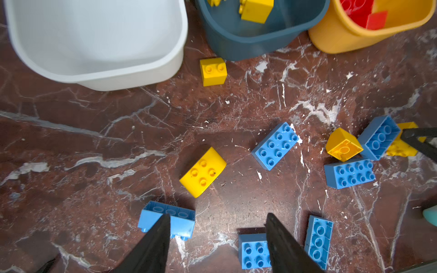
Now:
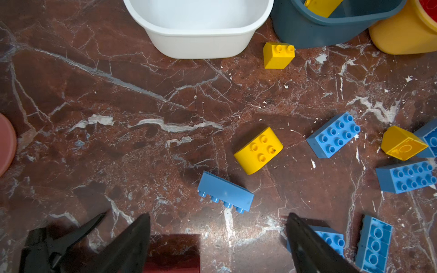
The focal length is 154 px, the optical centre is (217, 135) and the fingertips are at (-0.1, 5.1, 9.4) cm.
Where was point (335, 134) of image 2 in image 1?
[273, 147]
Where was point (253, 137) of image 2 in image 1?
[196, 161]
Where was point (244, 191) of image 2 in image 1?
[184, 219]
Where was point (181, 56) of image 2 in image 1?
[110, 89]
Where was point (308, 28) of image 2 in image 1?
[234, 46]
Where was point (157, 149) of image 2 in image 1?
[99, 187]
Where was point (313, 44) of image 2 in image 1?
[250, 55]
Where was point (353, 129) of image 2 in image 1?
[291, 138]
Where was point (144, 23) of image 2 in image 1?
[54, 77]
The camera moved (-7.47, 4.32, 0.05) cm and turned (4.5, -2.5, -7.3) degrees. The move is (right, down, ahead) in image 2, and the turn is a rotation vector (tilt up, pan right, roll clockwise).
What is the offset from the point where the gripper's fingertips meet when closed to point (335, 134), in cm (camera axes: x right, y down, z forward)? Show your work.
In image 1: (273, 147)
Lens distortion: small
With the camera's turn undone = (273, 147) rotated by (-4.5, 2.5, 7.3) degrees = (279, 167)
Parallax in x = 279 - 335 = -56 px
Pixels from centre = 279 - 217 = 62 px
Depth = (focal length × move right - pixels from centre × move ahead) / parallax = (154 × (-7.47) - 62 × 0.05) / (-56) = (-1150.38 - 3.1) / (-56) = -1153.48 / (-56) = 20.6 cm
Right of the camera = (x - centre x) × depth / focal length = (335 - 217) × 20.6 / 154 = 15.8 cm
Down from the camera = (y - centre y) × depth / focal length = (134 - 135) × 20.6 / 154 = -0.1 cm
Offset = (right, down, depth) - fingertips = (15.8, -0.1, 20.6) - (-0.1, 5.1, 9.4) = (15.9, -5.2, 11.2) cm
Between the fingers? no
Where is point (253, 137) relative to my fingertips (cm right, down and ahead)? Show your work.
In image 1: (196, 161)
Lens distortion: small
With the camera's turn undone = (196, 161) rotated by (-4.5, 2.5, 7.3) degrees = (199, 171)
Parallax in x = 199 - 253 = -54 px
Pixels from centre = 199 - 217 = -18 px
Depth = (focal length × move right - pixels from centre × move ahead) / parallax = (154 × (-7.47) - (-18) × 0.05) / (-54) = (-1150.38 - (-0.9)) / (-54) = -1149.48 / (-54) = 21.3 cm
Right of the camera = (x - centre x) × depth / focal length = (253 - 217) × 21.3 / 154 = 5.0 cm
Down from the camera = (y - centre y) × depth / focal length = (137 - 135) × 21.3 / 154 = 0.3 cm
Offset = (right, down, depth) - fingertips = (5.0, 0.3, 21.3) - (-0.1, 5.1, 9.4) = (5.1, -4.8, 11.9) cm
Between the fingers? no
